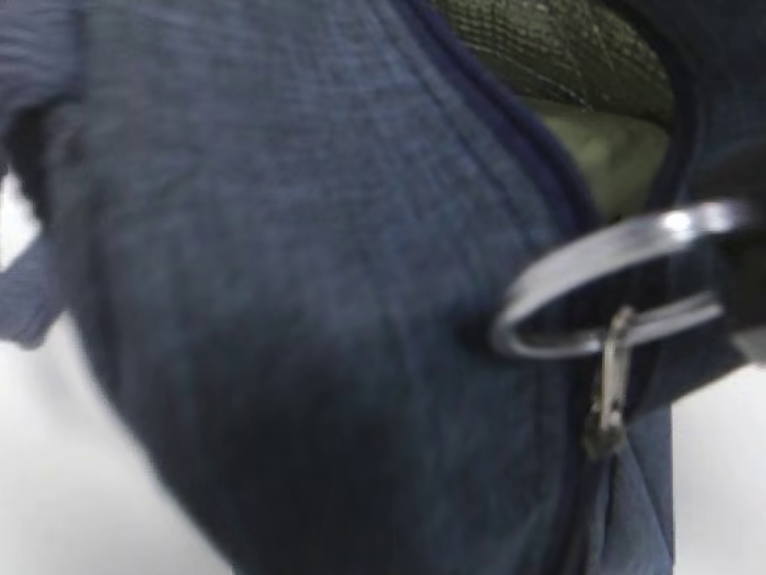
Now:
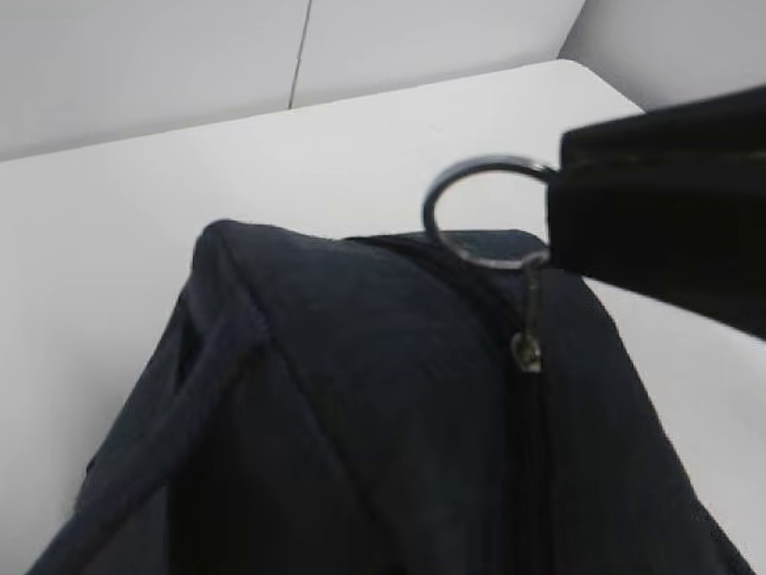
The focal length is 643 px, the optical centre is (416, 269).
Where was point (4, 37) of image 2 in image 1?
out of view
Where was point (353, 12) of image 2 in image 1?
out of view
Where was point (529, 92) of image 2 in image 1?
out of view
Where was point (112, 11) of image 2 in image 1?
out of view
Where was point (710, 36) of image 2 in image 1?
out of view
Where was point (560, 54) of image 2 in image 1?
out of view
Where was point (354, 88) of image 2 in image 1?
out of view
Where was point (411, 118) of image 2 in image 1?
out of view
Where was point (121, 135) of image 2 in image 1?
out of view
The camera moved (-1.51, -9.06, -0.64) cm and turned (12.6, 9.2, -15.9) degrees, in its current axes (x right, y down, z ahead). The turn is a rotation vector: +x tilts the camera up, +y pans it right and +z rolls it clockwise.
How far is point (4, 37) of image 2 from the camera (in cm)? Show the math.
In image 1: out of view, so can't triangulate
Depth: about 36.0 cm
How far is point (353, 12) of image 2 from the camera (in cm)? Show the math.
In image 1: out of view, so can't triangulate
Depth: about 51.4 cm
